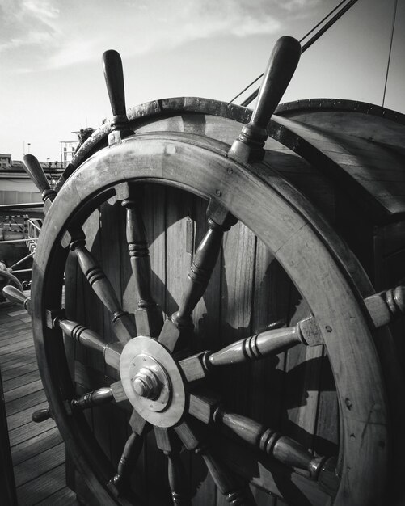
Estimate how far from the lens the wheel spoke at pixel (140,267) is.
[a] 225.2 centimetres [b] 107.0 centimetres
b
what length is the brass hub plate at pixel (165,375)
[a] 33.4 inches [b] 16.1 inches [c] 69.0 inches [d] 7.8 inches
d
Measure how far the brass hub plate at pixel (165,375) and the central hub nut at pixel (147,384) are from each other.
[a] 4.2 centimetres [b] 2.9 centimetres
a
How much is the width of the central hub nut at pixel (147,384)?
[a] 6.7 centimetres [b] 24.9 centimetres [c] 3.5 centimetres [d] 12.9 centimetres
a
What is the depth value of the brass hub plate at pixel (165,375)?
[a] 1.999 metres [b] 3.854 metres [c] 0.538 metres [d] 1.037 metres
d
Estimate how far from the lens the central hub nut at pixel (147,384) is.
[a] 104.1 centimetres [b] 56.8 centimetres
a
